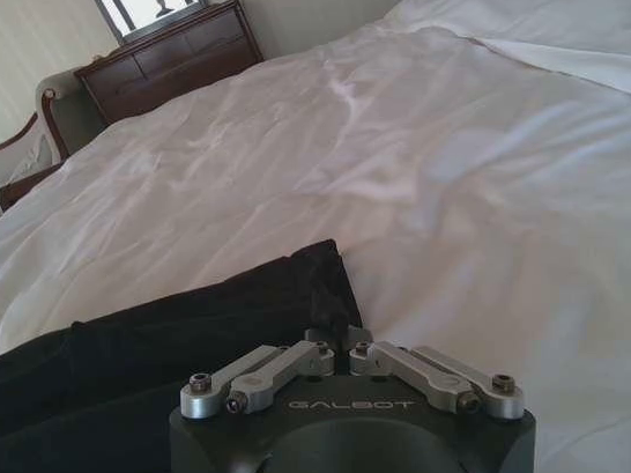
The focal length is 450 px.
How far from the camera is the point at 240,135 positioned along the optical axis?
79.2 centimetres

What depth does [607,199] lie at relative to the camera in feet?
1.020

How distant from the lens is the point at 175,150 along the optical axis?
34.86 inches

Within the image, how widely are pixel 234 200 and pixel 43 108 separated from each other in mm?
2681

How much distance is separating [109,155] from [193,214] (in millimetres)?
720

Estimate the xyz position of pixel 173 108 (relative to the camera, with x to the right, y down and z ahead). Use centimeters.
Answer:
(-42.0, -38.1, 134.2)

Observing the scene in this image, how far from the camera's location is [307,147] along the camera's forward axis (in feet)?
2.067

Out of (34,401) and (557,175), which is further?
(557,175)

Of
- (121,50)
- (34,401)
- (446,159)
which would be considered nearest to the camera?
(34,401)

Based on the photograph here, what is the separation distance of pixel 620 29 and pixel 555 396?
0.412 m

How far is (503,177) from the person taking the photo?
1.241 feet

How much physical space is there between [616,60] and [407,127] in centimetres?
21.5

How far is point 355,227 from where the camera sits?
410 millimetres

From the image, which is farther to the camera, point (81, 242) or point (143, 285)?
point (81, 242)

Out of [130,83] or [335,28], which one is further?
[335,28]

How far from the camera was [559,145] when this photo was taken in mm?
381

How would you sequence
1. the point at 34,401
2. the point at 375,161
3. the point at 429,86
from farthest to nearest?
the point at 429,86 > the point at 375,161 > the point at 34,401

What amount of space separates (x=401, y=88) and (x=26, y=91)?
3.560 m

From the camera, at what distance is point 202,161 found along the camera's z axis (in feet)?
2.447

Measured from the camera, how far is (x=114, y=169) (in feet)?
3.053

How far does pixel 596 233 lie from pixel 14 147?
3.901 meters

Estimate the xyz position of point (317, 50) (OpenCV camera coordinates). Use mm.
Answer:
(6, -604, 1465)

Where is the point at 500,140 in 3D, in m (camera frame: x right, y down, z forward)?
(0.173, -0.089, 0.421)
